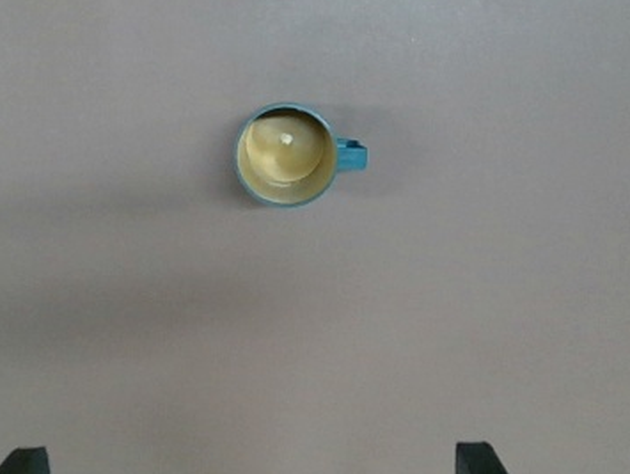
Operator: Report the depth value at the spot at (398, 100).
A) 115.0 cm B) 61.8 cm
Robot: B
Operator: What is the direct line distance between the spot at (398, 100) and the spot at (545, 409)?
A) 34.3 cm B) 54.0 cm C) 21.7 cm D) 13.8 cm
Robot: A
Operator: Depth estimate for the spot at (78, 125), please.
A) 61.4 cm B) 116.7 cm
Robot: A
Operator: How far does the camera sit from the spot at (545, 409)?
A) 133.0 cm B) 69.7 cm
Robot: B
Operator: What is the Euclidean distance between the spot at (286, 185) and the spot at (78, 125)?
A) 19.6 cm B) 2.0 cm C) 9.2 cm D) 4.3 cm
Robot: A
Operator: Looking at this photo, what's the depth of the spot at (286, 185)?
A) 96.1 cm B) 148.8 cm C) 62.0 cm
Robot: C
